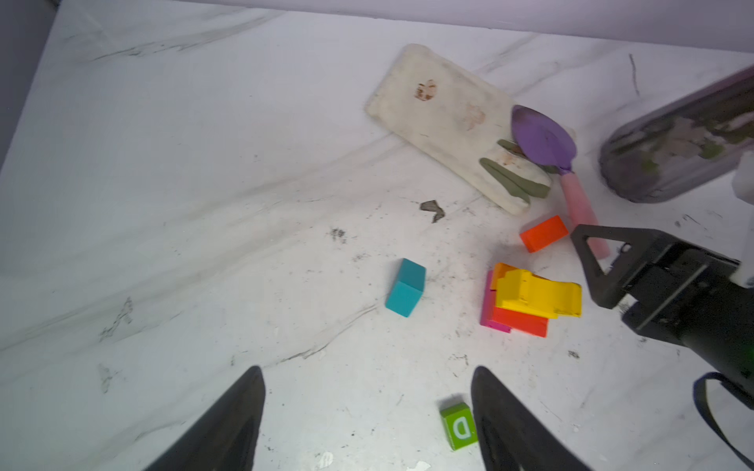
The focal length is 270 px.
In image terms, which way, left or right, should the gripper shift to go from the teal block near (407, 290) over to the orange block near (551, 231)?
Right
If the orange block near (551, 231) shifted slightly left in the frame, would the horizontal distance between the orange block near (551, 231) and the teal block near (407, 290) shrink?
Yes
